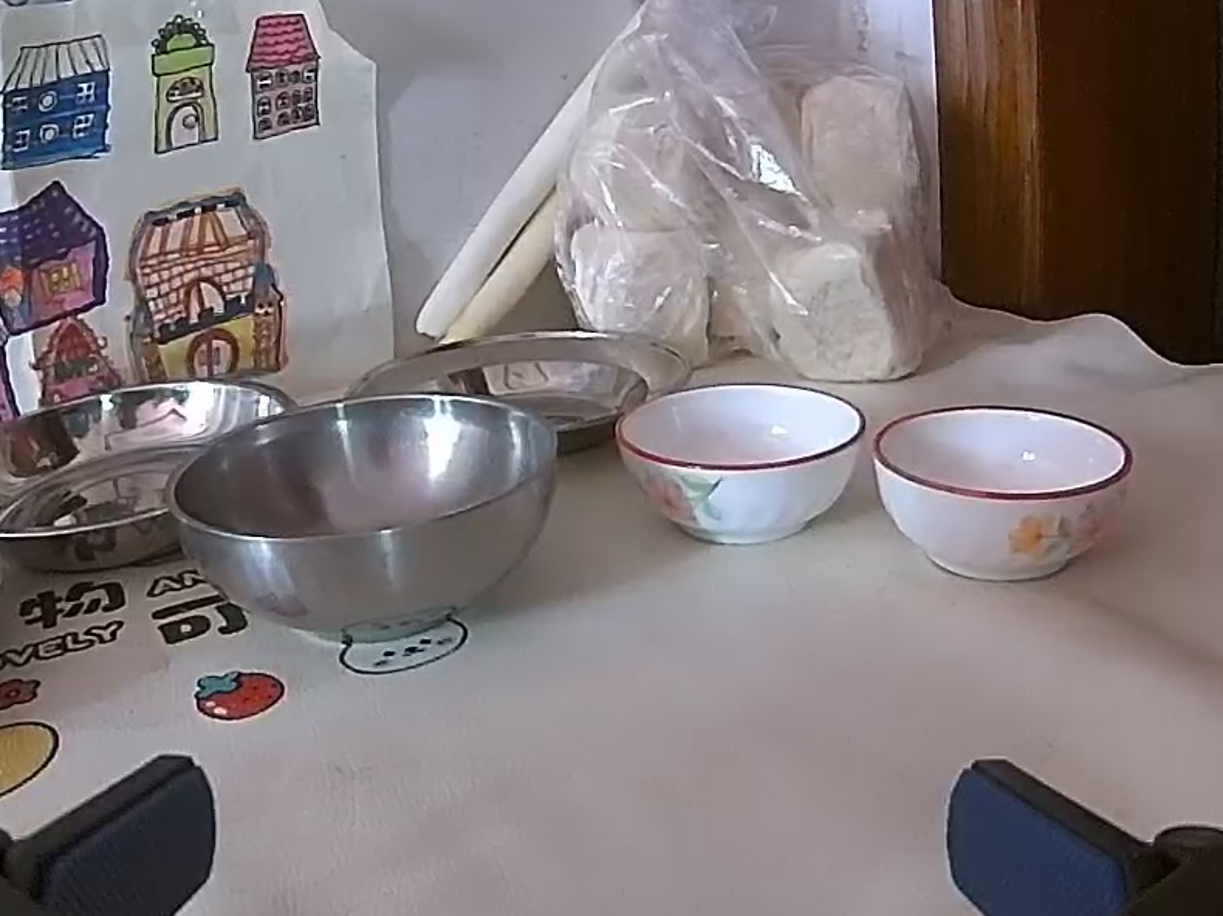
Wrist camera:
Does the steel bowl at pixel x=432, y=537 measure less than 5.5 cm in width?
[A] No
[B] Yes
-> A
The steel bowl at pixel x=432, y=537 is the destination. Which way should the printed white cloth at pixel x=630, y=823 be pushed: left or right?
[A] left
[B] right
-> A
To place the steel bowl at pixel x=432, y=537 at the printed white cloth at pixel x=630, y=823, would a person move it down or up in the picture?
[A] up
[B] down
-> B
